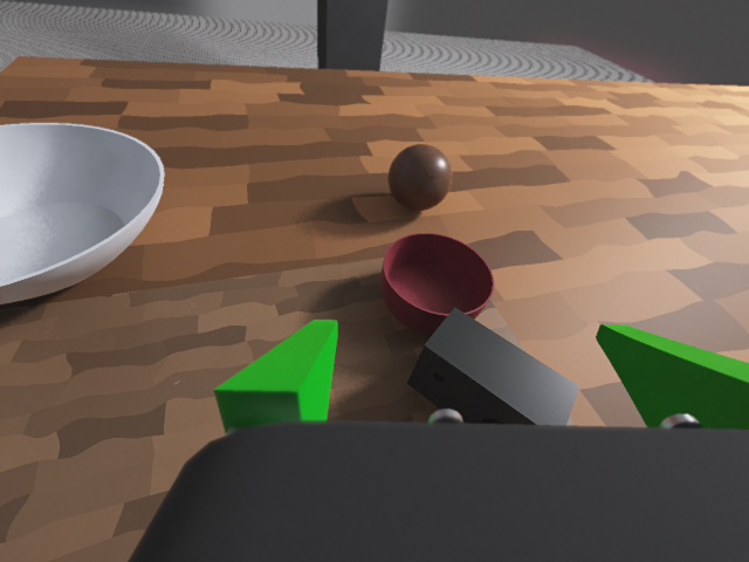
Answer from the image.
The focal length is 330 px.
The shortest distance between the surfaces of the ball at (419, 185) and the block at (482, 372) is 142 mm.
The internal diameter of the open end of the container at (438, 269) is 80 mm.
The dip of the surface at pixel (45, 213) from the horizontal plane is 0 degrees.
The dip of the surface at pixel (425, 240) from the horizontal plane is 87 degrees.
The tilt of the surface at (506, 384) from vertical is 90 degrees.
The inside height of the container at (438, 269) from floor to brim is 30 mm.
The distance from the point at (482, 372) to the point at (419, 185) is 188 mm.
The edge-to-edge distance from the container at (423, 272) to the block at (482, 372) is 4 mm.
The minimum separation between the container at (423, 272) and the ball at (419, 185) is 56 mm.
